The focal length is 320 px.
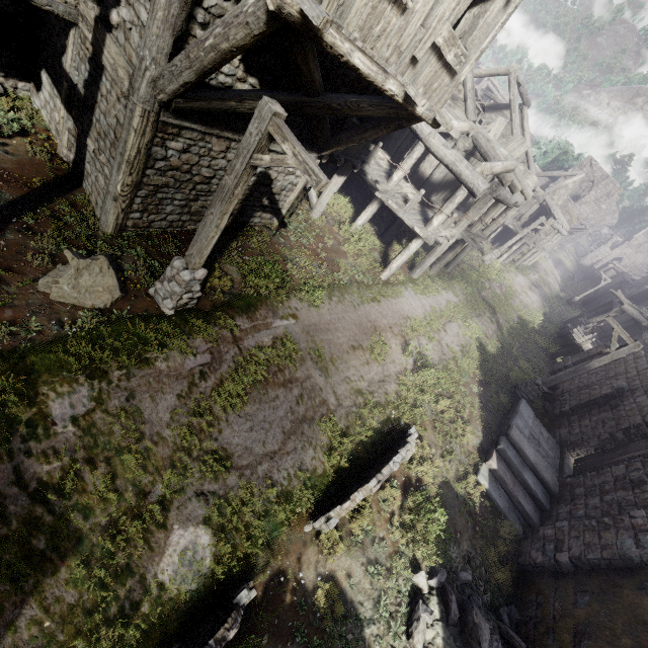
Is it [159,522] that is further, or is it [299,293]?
[299,293]

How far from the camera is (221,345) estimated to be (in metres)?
7.32

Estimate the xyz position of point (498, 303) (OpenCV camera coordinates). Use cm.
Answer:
(1132, -135, 2100)

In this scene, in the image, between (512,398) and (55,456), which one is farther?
(512,398)

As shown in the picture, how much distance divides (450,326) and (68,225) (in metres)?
13.6

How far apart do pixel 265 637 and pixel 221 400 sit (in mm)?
3943

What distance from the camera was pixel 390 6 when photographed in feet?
15.2

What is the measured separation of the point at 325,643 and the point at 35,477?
544 centimetres

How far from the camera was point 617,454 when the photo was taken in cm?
1127

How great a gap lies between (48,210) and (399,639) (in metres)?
11.6

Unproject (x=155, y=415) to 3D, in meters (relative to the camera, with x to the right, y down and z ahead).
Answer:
(-3.07, 1.67, 5.91)

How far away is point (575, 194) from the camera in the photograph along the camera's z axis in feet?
153

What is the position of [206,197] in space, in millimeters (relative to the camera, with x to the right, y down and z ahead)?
(-3080, -3292, 8461)

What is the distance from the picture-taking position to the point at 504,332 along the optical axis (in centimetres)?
1817

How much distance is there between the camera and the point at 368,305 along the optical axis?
1141 cm

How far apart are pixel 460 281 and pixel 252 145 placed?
15937 mm

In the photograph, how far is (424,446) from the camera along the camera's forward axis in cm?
920

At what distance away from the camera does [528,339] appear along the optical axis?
68.7ft

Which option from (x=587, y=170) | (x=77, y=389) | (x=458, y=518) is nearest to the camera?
(x=77, y=389)

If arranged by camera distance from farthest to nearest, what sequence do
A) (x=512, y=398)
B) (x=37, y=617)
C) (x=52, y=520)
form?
(x=512, y=398), (x=52, y=520), (x=37, y=617)

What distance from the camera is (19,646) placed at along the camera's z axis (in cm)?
386

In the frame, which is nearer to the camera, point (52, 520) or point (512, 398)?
point (52, 520)

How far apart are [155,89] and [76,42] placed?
2.84 m
